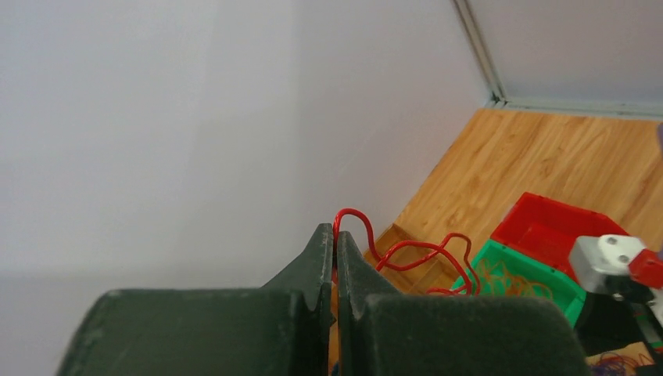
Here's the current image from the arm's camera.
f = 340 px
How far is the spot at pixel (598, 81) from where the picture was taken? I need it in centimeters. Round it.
77 centimeters
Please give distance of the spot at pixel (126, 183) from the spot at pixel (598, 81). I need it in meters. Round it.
1.01 meters
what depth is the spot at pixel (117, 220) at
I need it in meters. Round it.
0.56 meters
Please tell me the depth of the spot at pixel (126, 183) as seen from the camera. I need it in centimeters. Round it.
56 centimeters
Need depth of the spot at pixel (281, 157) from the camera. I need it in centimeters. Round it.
69 centimeters
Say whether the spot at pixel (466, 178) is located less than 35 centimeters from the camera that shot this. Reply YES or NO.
NO
